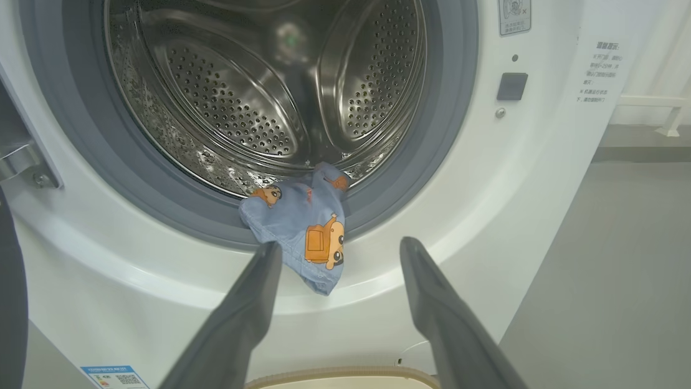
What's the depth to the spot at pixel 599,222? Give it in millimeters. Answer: 793 mm
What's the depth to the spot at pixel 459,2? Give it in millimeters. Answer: 200 mm
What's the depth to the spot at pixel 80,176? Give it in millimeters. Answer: 242 mm
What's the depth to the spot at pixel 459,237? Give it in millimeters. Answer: 304 mm
